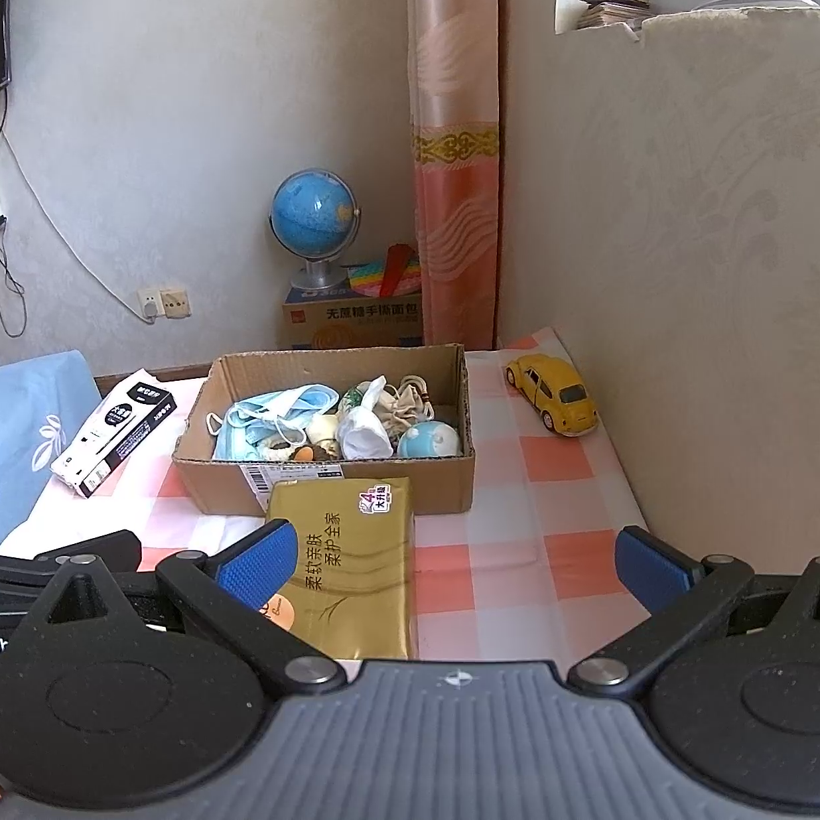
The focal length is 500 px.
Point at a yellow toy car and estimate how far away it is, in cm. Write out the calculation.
Position in the image: (550, 381)
Opposite edges: (535, 409), (577, 373)
Size in pixels = sqrt((577 - 535)**2 + (409 - 373)**2) = 55 px
Real size ~ 5.2 cm
Distance from the camera = focal length * real size / size in pixels = 500 * 5.2 / 55 = 47.3 cm
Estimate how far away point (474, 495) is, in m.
0.387
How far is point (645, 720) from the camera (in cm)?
4.7
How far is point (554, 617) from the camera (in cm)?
30.1
